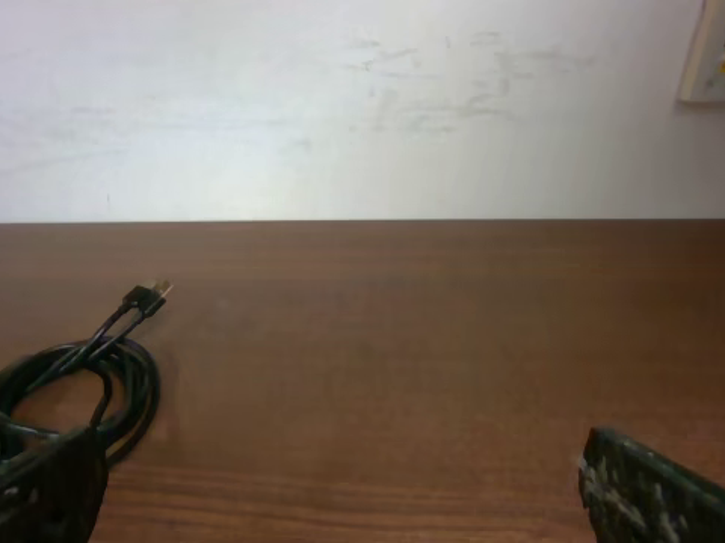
### The spot at (604, 459) is how far from the camera? Use a full sentence.
The camera depth at the spot at (604, 459) is 0.088 m.

### The spot at (228, 77) is how far from the camera? Use a full sentence.
The camera depth at the spot at (228, 77) is 0.551 m.

### The spot at (467, 41) is how far from the camera? Use a full sentence.
The camera depth at the spot at (467, 41) is 0.526 m.

### The spot at (101, 227) is how far from the camera? Use a full sentence.
The camera depth at the spot at (101, 227) is 0.629 m.

### The spot at (588, 94) is how far from the camera? Use a full sentence.
The camera depth at the spot at (588, 94) is 0.550 m.

### The spot at (252, 77) is how far from the camera? Use a full sentence.
The camera depth at the spot at (252, 77) is 0.550 m.

